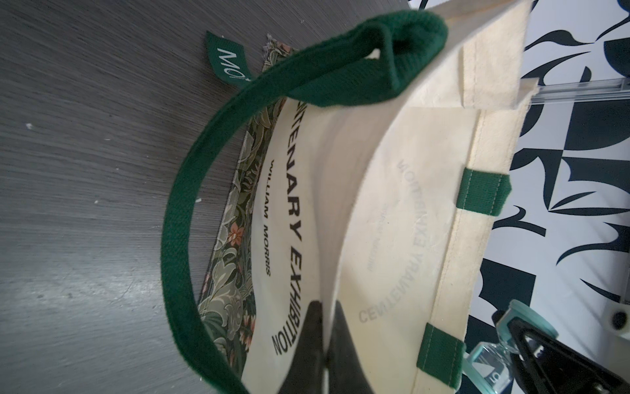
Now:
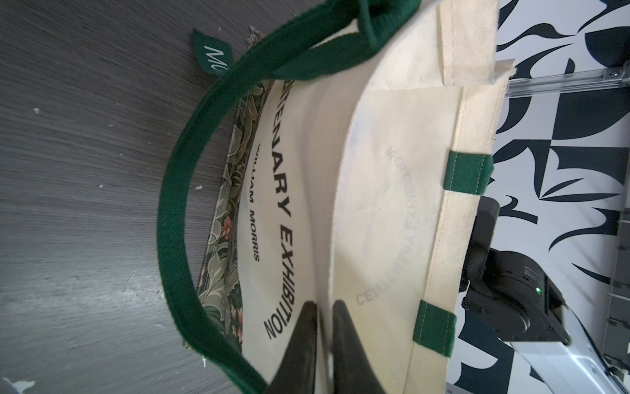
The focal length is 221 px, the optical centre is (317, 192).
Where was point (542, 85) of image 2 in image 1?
[555, 93]
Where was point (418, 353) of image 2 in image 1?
[421, 380]
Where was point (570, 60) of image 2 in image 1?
[586, 68]
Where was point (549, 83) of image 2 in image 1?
[563, 92]
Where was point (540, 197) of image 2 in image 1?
[550, 209]
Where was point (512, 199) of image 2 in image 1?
[520, 209]
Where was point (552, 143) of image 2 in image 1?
[564, 153]
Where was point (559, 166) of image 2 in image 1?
[571, 178]
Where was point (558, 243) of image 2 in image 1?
[567, 257]
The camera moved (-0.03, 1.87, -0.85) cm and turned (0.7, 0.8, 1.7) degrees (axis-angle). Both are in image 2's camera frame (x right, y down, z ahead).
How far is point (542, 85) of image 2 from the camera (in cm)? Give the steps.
Match in image 1: (555, 93)
Lens distortion: small, but non-square pixels can throw off triangulation
Estimated depth ≈ 62.3 cm
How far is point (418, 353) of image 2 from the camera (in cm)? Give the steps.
Match in image 1: (421, 380)
Lens distortion: small, but non-square pixels can throw off triangulation
Estimated depth ≈ 23.9 cm
